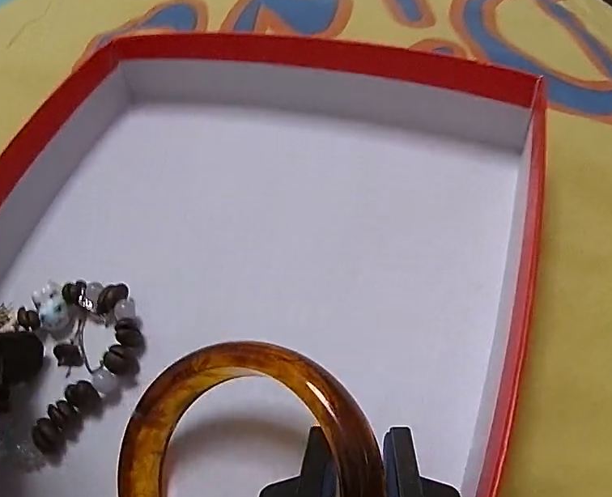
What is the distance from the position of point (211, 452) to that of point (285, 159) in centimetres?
12.2

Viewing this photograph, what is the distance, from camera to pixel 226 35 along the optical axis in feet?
0.670

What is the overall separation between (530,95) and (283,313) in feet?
0.413

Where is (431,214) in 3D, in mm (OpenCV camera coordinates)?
(46, -13, 180)

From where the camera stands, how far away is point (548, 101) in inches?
9.05

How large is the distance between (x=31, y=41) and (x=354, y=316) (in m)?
0.347

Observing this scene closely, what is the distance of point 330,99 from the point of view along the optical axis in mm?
210

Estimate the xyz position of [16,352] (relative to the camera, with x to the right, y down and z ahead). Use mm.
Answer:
(-96, 30, 142)

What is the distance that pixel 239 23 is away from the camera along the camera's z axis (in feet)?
0.968

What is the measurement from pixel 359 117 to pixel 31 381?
167mm

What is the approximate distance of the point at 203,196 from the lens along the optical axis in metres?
0.195

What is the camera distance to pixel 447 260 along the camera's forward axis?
0.166 m

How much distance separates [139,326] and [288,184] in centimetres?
7.8

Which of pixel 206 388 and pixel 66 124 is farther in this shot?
pixel 66 124

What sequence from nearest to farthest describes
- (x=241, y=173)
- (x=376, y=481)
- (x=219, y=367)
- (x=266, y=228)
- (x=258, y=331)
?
(x=376, y=481) → (x=219, y=367) → (x=258, y=331) → (x=266, y=228) → (x=241, y=173)

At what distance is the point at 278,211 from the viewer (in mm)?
186

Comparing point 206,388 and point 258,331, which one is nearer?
point 206,388

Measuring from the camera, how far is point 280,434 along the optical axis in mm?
128

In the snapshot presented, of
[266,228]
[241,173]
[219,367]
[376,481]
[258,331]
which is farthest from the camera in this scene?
[241,173]

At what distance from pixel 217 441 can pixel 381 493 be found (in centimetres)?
5.1

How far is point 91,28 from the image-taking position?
32.3cm

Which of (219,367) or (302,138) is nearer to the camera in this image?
(219,367)

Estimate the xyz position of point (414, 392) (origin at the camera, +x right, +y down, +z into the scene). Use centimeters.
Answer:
(3.1, 4.1, 13.5)
